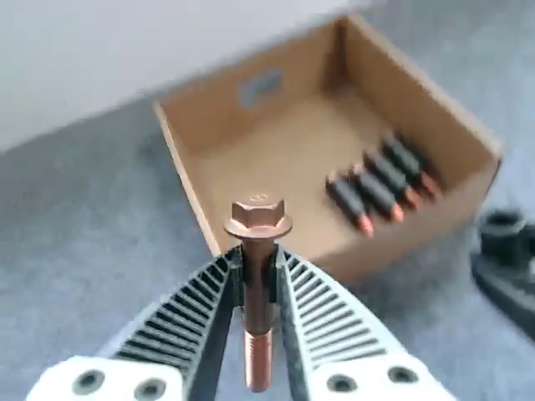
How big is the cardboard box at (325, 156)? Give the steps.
Real span ≈ 18.4 cm
Edges: (196, 214), (451, 101)
Apparent span = √((451 − 196)² + (214 − 101)²) = 279 px
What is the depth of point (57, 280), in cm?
32.3
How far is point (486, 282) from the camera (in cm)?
14.4
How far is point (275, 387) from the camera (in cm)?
24.1
